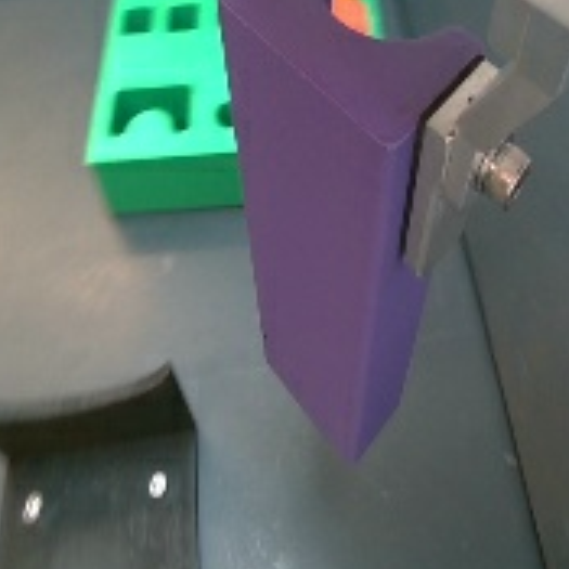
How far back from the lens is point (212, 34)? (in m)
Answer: It's roughly 0.425 metres from the lens.
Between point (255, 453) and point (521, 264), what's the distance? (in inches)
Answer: Close to 8.1 inches.
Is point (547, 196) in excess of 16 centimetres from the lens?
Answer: yes
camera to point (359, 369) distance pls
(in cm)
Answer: Maybe 17.2 centimetres.
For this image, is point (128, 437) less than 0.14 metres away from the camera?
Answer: no
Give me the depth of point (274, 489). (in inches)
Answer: Roughly 13.0 inches.
